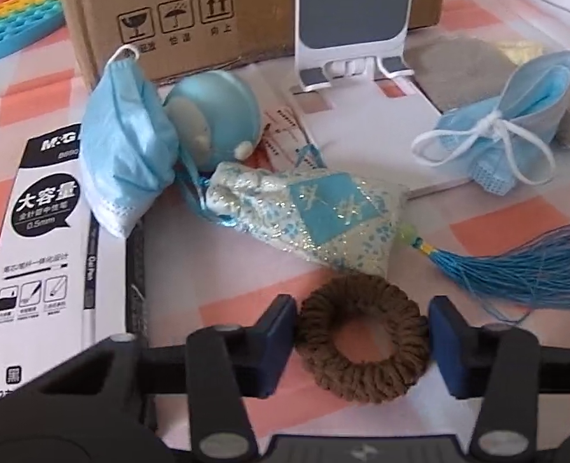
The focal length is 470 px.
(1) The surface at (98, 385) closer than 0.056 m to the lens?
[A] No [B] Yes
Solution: [A] No
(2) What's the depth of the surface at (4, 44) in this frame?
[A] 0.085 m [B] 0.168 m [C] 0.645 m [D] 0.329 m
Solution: [D] 0.329 m
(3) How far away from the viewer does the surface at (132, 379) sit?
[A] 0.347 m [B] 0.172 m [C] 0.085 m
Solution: [C] 0.085 m
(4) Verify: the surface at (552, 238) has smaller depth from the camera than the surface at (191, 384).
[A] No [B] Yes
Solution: [A] No
